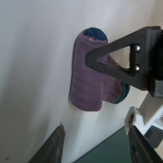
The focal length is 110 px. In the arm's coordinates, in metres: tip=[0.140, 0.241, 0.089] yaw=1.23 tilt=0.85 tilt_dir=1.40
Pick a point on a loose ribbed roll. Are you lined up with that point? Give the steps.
Loose ribbed roll: at (86, 83)
Spot straight below the gripper: (48, 94)
Gap right in the image ≈ 0.041 m
Gap up in the image ≈ 0.009 m
Image right, in the arm's axes = (cos(yaw), sin(yaw)) = (cos(1.23), sin(1.23)) = (0.334, 0.942)
Image up, in the arm's axes = (-sin(yaw), cos(yaw)) = (-0.942, 0.334)
Move = gap right × image right + gap up × image up = 0.041 × (0.334, 0.942) + 0.009 × (-0.942, 0.334) = (0.005, 0.042) m
New position = tip + move = (0.140, 0.241) + (0.005, 0.042) = (0.145, 0.283) m
Length of the move = √(0.005² + 0.042²) = 0.042 m
Lined up (within 0.02 m)? 0.042 ≥ 0.02, so no
